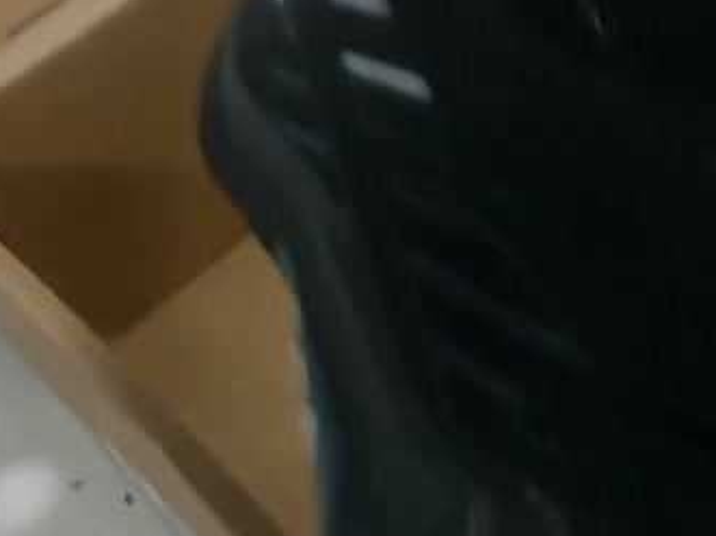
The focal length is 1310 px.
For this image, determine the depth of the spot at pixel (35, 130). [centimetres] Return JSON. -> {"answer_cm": 42.5}
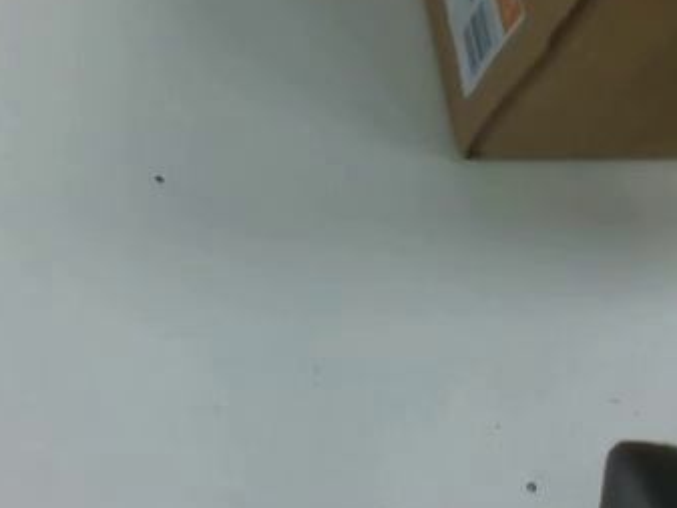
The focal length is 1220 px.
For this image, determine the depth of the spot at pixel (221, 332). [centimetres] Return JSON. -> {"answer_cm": 39.4}
